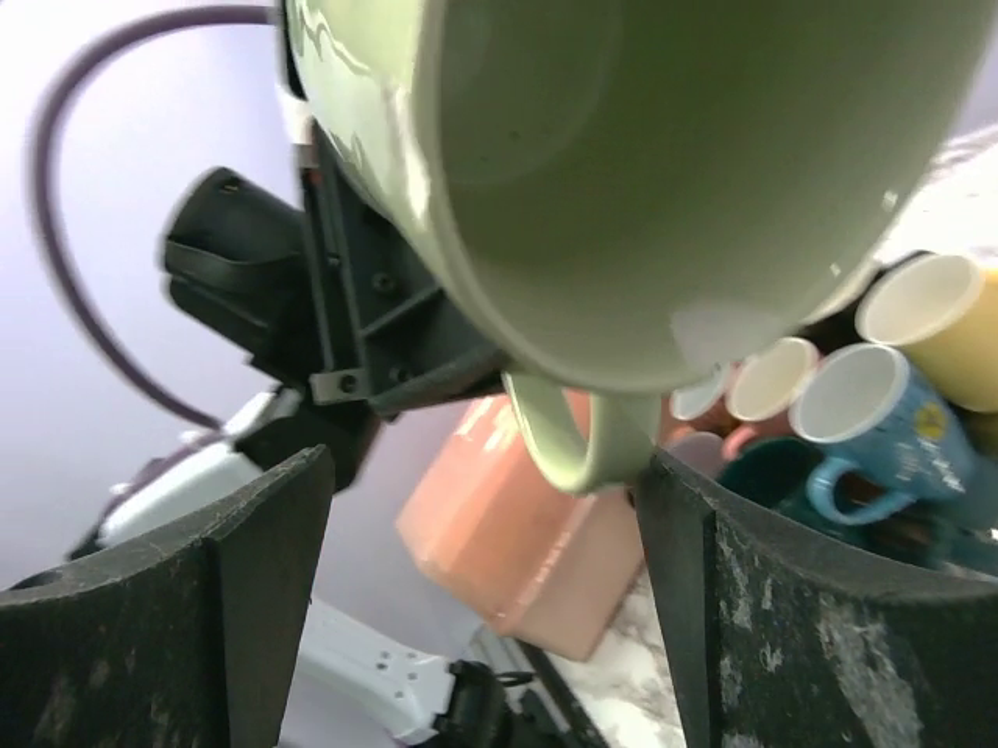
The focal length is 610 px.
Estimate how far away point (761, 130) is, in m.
0.122
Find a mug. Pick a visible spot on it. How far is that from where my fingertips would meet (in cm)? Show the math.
Where the fingertips would meet: at (479, 458), depth: about 14.9 cm
Mug: at (878, 421), depth: about 38.2 cm
Forward = object depth - fingertip depth = 38.2 - 14.9 = 23.3 cm
Right of the fingertips: about 24.2 cm
Down from the fingertips: about 0.8 cm
Distance = sqrt(forward^2 + right^2 + down^2) = sqrt(23.3^2 + 24.2^2 + 0.8^2) = 33.6 cm
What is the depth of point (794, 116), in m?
0.116
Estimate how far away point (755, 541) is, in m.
0.084
